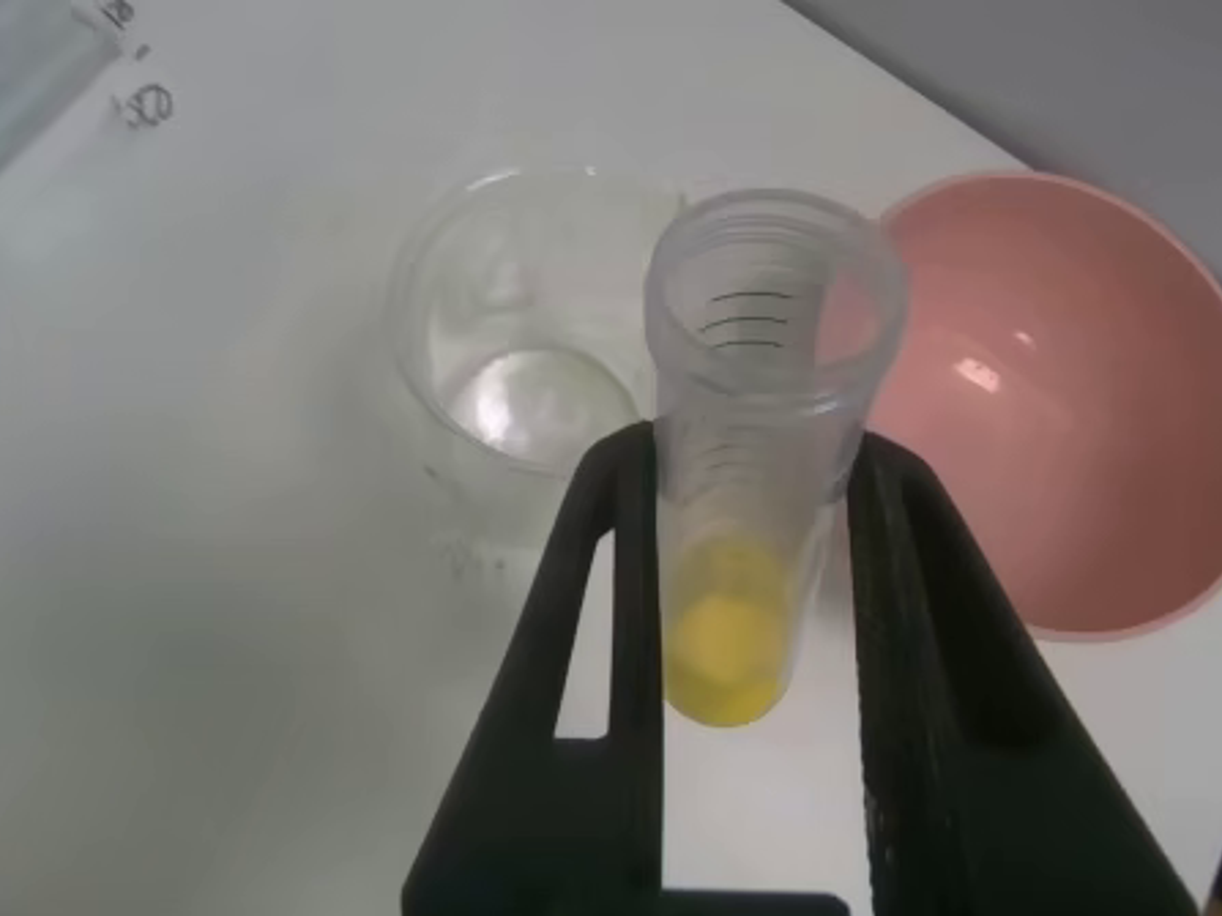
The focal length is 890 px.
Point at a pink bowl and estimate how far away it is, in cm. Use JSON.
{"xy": [1075, 395], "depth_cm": 32.1}
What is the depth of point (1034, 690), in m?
0.083
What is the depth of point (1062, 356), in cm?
31.9
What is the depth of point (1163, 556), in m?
0.284
